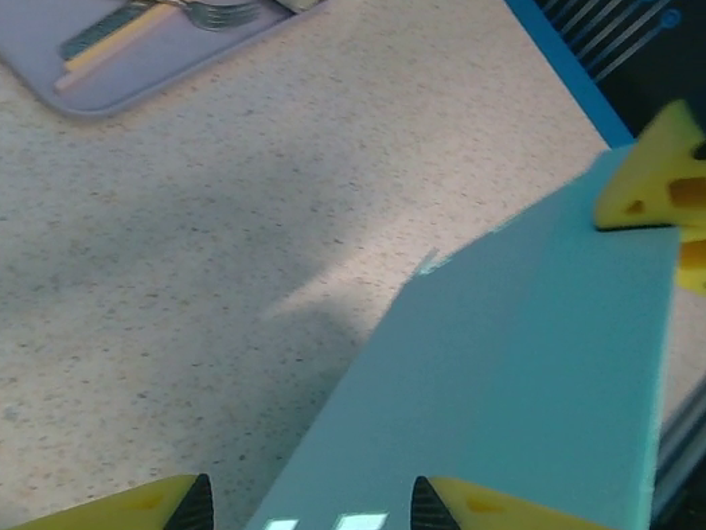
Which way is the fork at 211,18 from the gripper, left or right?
Confirmed: left.

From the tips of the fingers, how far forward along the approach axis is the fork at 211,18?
Still 431 millimetres.

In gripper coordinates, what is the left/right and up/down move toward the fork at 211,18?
Shift 88 millimetres left and 93 millimetres up.

